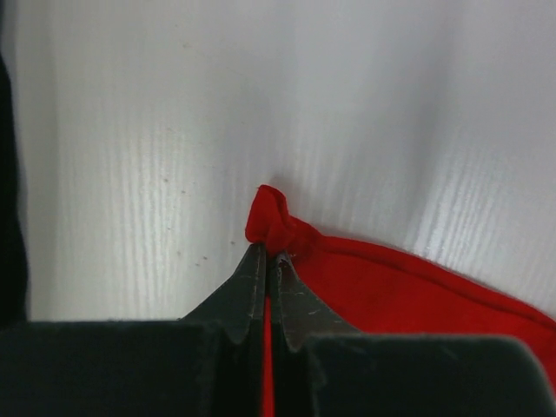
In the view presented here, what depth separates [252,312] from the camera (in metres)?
0.084

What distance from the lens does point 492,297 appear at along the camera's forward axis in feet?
0.475

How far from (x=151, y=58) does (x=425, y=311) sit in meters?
0.141

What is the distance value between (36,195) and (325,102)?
0.123m

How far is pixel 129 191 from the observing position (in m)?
0.148

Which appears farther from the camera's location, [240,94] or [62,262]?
[62,262]

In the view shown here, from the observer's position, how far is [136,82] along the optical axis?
13.6cm

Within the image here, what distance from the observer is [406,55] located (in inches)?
4.94

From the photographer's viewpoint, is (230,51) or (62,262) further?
(62,262)

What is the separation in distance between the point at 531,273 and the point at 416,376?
0.455 feet

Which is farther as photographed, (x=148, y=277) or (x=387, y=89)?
(x=148, y=277)

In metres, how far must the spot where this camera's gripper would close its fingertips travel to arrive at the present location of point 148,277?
0.053

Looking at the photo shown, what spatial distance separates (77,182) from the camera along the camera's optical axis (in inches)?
5.87

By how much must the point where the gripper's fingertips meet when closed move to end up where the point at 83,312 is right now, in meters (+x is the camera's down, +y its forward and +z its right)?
(0.028, 0.017, -0.083)

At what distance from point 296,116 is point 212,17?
1.75 inches

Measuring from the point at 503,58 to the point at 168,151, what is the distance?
120 mm

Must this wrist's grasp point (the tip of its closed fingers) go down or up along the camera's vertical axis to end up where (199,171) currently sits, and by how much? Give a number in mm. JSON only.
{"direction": "up", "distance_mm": 33}

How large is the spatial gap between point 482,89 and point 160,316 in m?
0.153

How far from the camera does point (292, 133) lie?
13.6 centimetres

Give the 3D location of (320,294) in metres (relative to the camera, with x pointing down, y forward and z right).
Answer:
(0.034, 0.150, 0.017)

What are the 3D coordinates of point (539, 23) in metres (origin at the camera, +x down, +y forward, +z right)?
(-0.058, 0.119, 0.082)

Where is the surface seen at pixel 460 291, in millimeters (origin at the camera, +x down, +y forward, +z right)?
(32, 145, 70)

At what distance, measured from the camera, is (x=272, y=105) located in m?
0.134

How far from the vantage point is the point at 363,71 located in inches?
5.04

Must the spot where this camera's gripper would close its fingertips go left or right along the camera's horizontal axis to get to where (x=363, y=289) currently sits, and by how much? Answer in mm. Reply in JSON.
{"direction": "right", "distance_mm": 38}
